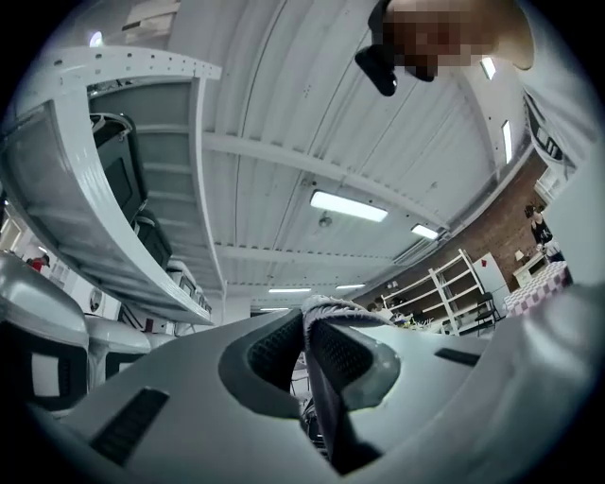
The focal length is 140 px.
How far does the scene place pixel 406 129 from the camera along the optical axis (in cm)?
122.7

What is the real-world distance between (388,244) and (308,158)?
9.999ft

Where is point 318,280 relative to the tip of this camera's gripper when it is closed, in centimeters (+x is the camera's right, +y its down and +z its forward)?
(42.4, 122.9, 434.9)

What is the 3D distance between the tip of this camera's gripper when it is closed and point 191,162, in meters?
0.65

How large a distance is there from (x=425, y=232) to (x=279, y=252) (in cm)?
311.6

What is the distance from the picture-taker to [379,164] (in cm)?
162.6

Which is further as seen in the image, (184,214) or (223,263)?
(223,263)

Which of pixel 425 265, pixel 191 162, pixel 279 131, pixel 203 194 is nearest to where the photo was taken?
pixel 191 162

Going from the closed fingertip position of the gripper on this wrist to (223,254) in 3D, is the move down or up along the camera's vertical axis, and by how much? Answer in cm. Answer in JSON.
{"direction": "down", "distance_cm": 21.3}

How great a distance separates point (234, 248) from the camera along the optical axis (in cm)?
255.9

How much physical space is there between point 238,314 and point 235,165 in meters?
4.66

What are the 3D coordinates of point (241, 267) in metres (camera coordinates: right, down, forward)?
(-1.506, 0.638, 3.208)

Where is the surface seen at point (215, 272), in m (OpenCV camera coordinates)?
(-0.807, 0.292, 1.146)

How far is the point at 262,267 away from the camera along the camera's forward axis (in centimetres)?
331.8

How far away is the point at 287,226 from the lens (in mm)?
2370

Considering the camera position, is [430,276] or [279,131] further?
[430,276]

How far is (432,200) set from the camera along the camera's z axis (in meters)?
2.24

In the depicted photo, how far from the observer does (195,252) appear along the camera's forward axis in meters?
0.90

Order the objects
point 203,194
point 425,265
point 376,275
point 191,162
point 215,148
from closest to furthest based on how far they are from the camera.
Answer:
point 191,162
point 203,194
point 215,148
point 425,265
point 376,275

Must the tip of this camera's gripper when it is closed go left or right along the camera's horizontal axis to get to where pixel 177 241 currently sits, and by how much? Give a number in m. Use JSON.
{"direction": "left", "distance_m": 0.871}

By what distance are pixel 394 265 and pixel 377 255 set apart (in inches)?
38.07

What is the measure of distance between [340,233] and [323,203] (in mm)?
1291

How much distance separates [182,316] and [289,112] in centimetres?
193.0

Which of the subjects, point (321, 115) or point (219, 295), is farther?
point (219, 295)

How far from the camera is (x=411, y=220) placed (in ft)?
8.81

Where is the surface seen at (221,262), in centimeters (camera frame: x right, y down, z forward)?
(-187.2, 49.7, 293.6)

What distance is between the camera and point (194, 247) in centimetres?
84.5
